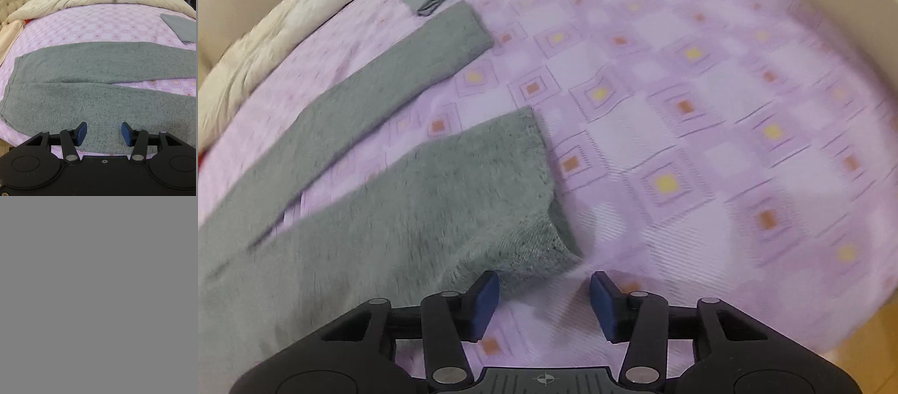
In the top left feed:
**Question:** whats closer to the camera the purple patterned bedsheet seen at (x=107, y=30) or pixel (x=142, y=71)
Return JSON.
**Answer:** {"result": "pixel (x=142, y=71)"}

**Question:** What's the camera depth reading for the cream duvet seen at (x=46, y=10) (centimetres)? Return JSON.
**Answer:** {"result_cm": 59.6}

**Question:** Estimate depth: pixel (x=151, y=29). [centimetres] Return JSON.
**Answer:** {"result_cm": 36.9}

